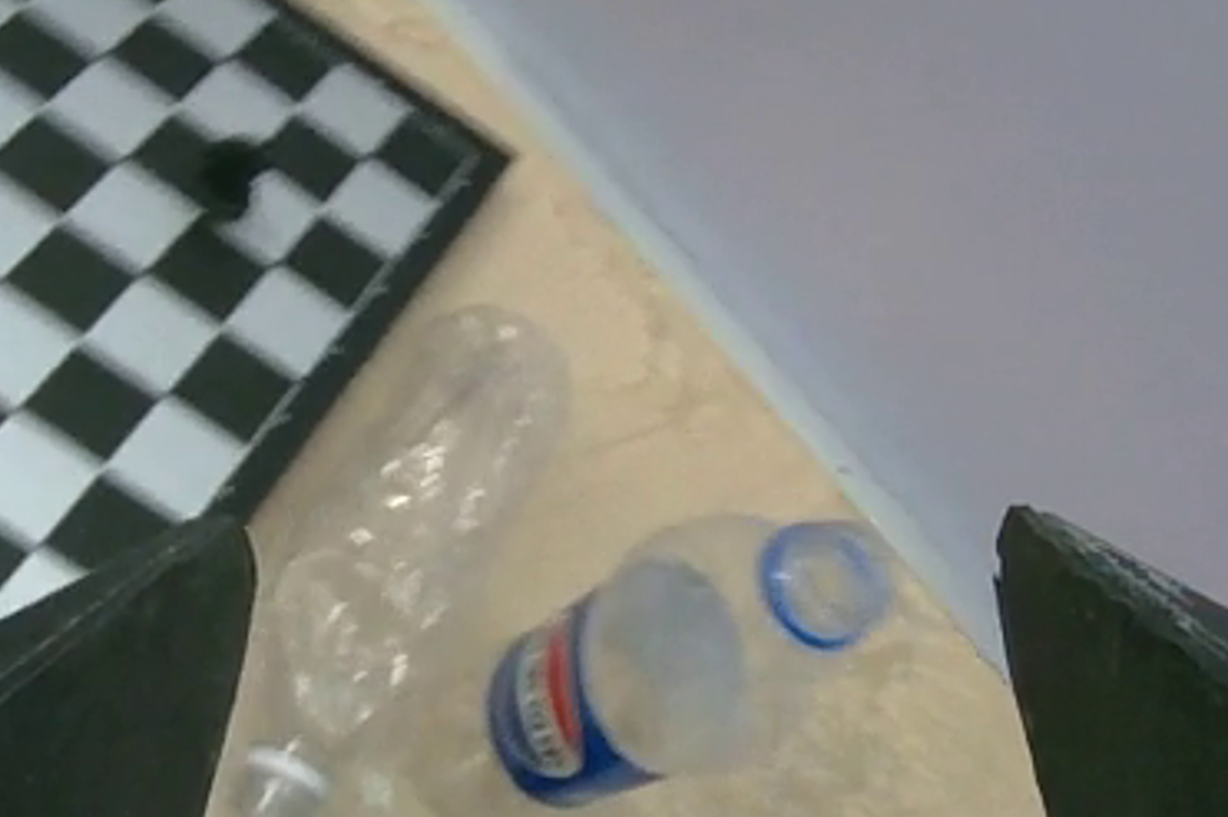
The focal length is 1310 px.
1. length the bottle at (388, 550) please
Reply in plain English.
207mm, roughly.
2. How far away from the viewer does the bottle at (388, 550) sit? Reply in plain English.
Maybe 496mm.
3. width of the bottle at (388, 550)? Reply in plain English.
About 66mm.
